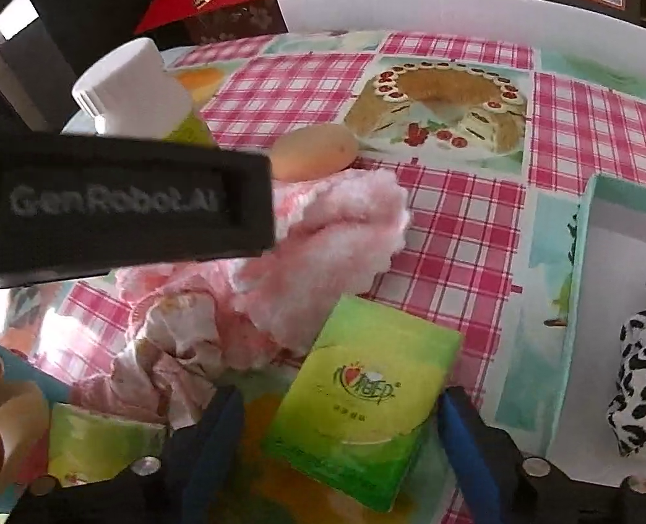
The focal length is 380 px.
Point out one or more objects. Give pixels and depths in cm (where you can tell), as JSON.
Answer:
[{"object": "cloth", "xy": [330, 225], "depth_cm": 16.1}, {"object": "green tissue pack", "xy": [362, 393], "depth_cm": 11.1}, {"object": "teal-rimmed white tray", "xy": [578, 338]}]

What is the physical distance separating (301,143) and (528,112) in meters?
0.14

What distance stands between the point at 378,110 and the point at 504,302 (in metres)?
0.15

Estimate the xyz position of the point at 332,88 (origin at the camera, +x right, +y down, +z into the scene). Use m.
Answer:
(0.006, -0.128, 0.260)

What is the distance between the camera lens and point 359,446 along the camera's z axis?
10.1 cm

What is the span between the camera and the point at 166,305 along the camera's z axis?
0.14m

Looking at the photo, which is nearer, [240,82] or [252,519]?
[252,519]

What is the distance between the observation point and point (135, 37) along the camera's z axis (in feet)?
1.77

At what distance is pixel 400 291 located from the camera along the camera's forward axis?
6.17 inches

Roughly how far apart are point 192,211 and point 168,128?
140 mm

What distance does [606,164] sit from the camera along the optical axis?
0.17 meters

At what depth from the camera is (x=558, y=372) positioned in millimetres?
119

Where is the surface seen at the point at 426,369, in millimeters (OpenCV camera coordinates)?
(32, 33, 112)

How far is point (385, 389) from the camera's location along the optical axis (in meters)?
0.11

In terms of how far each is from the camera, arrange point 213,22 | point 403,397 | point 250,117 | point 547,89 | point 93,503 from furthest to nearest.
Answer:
point 213,22
point 250,117
point 547,89
point 403,397
point 93,503

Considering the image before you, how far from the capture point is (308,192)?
164 mm

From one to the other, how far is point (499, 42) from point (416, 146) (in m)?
0.16

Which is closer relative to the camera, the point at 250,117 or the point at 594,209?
the point at 594,209
